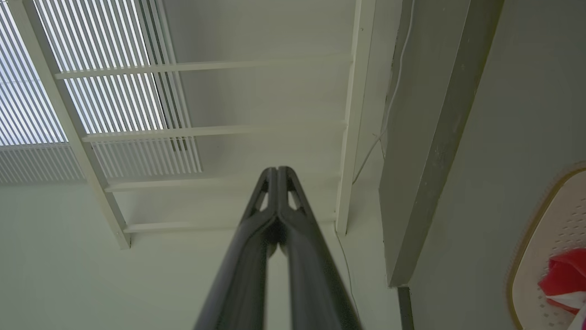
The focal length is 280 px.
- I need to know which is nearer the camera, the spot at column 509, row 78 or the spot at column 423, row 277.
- The spot at column 509, row 78
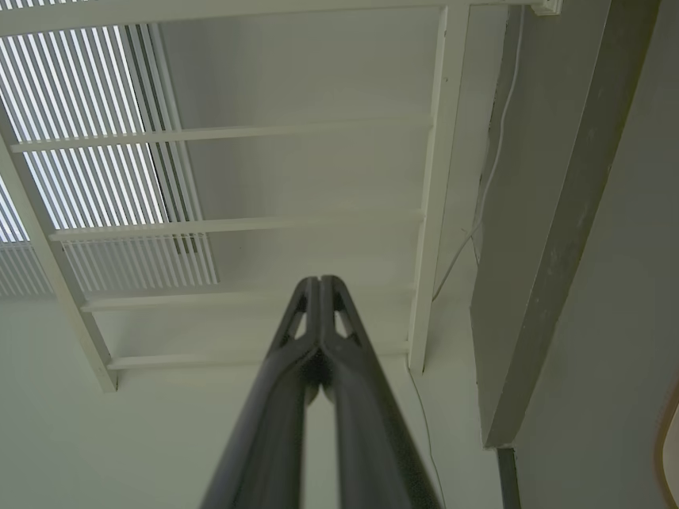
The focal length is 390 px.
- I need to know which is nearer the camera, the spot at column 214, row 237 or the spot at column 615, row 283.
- The spot at column 615, row 283
